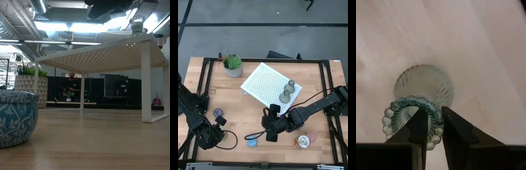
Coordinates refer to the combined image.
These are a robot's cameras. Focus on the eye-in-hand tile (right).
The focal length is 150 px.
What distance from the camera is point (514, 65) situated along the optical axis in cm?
19.5

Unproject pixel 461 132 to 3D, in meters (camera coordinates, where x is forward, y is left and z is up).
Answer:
(0.069, -0.009, -0.021)

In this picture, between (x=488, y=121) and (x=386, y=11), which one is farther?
(x=488, y=121)

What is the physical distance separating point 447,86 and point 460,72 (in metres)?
0.023

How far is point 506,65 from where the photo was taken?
0.636 feet

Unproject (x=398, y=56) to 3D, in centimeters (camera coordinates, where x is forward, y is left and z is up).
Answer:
(17.4, 5.0, 3.3)

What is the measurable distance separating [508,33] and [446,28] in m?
0.073

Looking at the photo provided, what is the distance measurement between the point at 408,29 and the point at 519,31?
5.08 inches

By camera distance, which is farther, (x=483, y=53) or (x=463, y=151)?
(x=483, y=53)

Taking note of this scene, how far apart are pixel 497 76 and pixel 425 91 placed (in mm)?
89

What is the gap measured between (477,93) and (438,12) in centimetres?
10.5

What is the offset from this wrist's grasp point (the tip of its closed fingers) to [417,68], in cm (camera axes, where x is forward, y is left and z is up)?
(6.9, 2.2, 4.0)

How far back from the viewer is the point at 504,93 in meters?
0.198

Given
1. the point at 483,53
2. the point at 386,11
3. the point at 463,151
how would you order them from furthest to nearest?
the point at 483,53 > the point at 386,11 > the point at 463,151

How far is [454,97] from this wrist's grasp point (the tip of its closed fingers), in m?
0.083

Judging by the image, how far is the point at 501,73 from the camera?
0.638 ft

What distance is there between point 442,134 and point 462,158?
30mm

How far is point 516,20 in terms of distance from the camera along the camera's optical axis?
0.189 metres

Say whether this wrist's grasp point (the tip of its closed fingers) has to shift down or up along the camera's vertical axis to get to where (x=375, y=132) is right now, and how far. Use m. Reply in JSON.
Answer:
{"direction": "down", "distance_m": 0.040}

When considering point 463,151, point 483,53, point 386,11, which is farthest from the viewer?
point 483,53

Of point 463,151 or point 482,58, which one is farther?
point 482,58

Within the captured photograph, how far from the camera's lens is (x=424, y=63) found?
0.180 m

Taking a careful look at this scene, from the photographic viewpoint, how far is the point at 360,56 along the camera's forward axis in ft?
0.552

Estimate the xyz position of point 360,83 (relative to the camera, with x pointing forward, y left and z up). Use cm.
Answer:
(17.2, 9.6, 0.1)

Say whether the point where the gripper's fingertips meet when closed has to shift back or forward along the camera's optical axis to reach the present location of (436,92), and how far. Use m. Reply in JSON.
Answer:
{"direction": "forward", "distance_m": 0.075}

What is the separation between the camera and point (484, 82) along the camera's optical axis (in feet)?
0.633

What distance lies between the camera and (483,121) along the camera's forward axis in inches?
7.84
